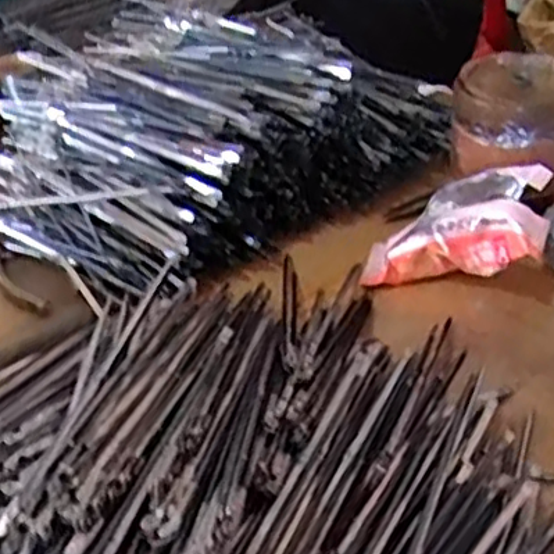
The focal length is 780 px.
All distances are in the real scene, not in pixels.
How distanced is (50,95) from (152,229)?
6.67 inches

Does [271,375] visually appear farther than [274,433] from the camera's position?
Yes

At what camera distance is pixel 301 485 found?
32.7 centimetres

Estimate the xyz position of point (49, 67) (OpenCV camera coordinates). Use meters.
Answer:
(-0.186, -0.171, 0.638)

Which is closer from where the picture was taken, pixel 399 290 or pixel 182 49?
pixel 399 290

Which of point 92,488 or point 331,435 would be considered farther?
point 331,435

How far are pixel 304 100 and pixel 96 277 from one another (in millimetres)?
186

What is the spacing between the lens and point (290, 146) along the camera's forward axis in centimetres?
54.5

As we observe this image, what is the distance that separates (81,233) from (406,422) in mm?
279

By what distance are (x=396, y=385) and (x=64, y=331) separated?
24.8 cm

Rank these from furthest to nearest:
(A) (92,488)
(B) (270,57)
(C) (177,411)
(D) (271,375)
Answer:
1. (B) (270,57)
2. (D) (271,375)
3. (C) (177,411)
4. (A) (92,488)

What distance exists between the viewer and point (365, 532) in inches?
12.73

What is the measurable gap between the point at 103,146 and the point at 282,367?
26.9cm

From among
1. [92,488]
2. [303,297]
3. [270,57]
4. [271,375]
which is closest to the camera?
[92,488]

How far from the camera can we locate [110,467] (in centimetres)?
30.0

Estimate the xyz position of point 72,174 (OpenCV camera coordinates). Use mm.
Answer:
(-155, -78, 590)

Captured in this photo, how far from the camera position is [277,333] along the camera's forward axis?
0.42 m

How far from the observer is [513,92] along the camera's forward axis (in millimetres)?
518

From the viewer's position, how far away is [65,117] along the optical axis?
23.47 inches

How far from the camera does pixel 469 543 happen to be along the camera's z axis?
0.34 meters

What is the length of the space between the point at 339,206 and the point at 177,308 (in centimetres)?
21.0

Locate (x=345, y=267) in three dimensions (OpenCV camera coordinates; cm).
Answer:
(4.8, -0.7, 54.9)

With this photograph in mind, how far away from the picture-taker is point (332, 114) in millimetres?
543
